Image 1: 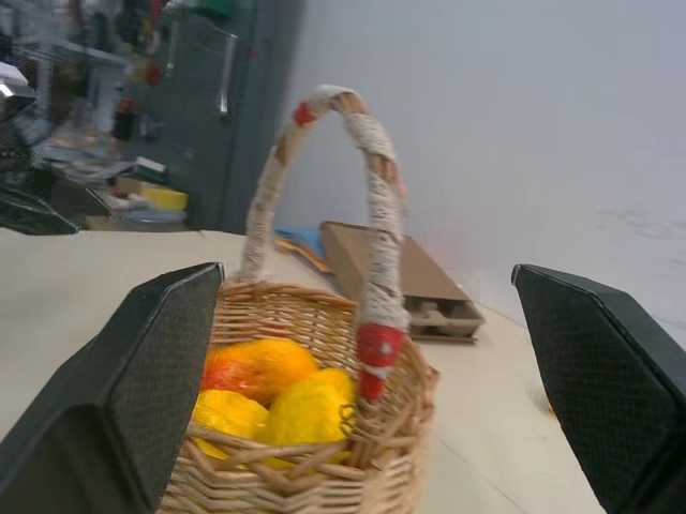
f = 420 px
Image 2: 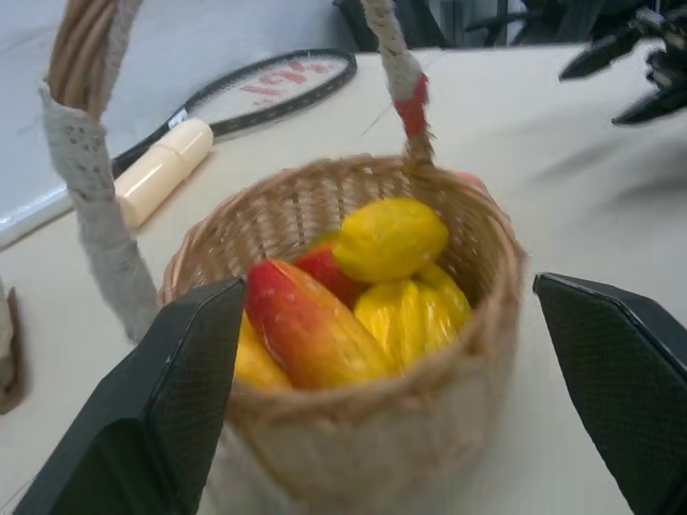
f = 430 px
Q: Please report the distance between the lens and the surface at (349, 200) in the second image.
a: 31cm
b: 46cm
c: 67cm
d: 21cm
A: a
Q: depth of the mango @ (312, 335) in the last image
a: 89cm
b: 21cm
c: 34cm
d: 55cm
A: b
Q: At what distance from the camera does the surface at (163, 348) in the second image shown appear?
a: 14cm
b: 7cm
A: b
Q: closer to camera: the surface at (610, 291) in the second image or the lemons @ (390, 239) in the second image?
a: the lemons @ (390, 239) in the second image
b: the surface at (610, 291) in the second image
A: b
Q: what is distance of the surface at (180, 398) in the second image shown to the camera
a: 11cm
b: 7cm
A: b
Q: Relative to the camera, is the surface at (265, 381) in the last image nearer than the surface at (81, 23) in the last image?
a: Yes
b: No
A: b
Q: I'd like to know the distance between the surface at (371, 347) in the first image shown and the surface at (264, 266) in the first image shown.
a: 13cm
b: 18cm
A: b
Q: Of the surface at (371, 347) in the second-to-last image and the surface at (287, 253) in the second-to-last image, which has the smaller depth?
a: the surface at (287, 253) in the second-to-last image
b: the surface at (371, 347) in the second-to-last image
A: b
